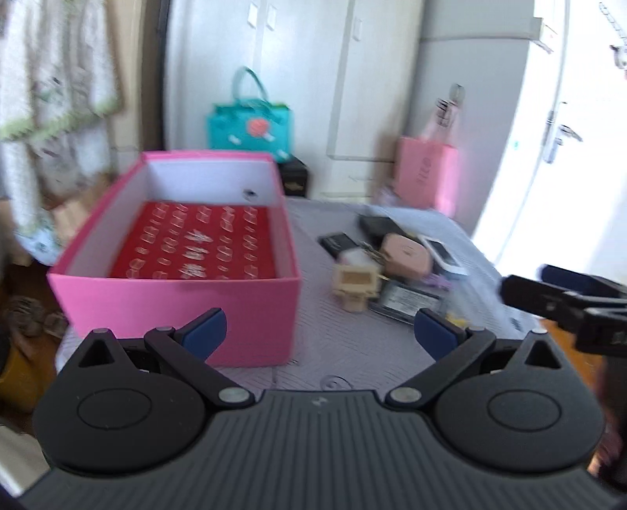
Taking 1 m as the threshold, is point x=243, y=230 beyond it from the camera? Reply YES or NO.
NO
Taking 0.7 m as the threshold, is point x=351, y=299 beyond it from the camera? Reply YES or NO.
NO
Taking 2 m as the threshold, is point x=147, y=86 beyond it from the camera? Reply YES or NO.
NO
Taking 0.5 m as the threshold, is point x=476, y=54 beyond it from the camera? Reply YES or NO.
YES
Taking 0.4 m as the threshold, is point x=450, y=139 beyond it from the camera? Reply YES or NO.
YES
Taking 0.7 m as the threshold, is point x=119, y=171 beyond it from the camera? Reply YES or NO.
YES
